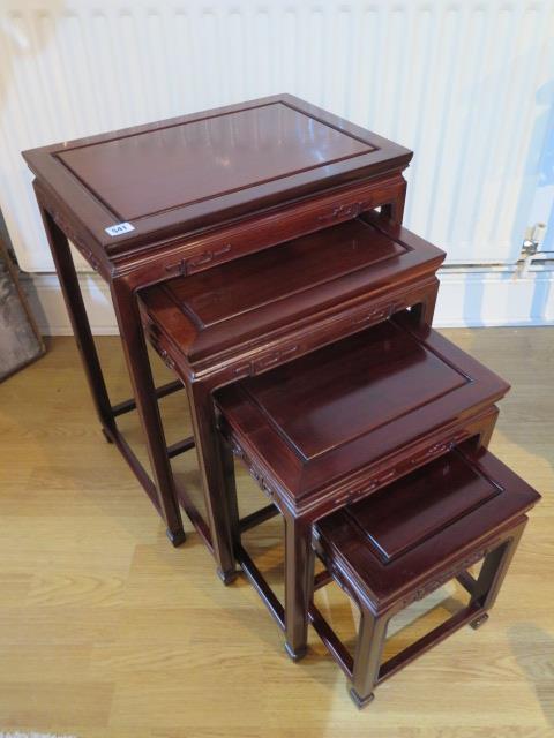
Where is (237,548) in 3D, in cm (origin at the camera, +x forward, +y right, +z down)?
(124, -8, 34)

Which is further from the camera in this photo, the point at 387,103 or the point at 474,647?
the point at 387,103

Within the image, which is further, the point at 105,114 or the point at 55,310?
the point at 55,310

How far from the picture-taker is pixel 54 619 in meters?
1.22

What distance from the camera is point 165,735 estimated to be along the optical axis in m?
1.06

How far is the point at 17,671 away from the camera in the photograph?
1.14 metres

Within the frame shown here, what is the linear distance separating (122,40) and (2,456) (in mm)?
969

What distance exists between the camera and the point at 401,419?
0.93 m

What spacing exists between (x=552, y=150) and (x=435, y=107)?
0.33 m

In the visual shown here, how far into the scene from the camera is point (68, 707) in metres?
1.10

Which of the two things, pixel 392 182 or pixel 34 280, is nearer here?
pixel 392 182

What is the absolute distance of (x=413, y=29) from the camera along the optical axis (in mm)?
1366

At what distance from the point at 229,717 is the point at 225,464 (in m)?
0.41

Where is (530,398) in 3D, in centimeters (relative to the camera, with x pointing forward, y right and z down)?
(164, 63, 7)

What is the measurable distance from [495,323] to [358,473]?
116cm

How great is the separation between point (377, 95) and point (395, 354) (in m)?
0.71

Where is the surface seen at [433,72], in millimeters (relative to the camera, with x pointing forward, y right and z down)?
(1419, 339, -643)

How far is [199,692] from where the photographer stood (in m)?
1.11

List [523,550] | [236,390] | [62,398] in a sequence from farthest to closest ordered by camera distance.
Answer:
[62,398] → [523,550] → [236,390]

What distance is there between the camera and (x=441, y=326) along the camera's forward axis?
6.21 feet

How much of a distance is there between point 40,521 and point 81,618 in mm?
263

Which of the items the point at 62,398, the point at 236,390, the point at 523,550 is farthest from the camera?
the point at 62,398

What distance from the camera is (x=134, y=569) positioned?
1299 millimetres
